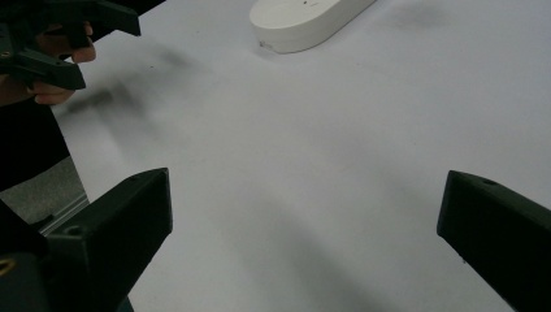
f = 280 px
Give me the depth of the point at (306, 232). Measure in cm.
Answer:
17.9 centimeters or so.
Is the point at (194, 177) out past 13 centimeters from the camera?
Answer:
Yes
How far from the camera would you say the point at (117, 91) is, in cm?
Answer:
Close to 35.6 centimeters.
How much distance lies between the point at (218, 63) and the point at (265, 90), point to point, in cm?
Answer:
Roughly 8.8 centimeters in a straight line.
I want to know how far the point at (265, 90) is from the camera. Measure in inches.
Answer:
Somewhere near 10.8 inches.
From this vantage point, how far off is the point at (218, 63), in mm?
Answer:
About 326 millimeters.
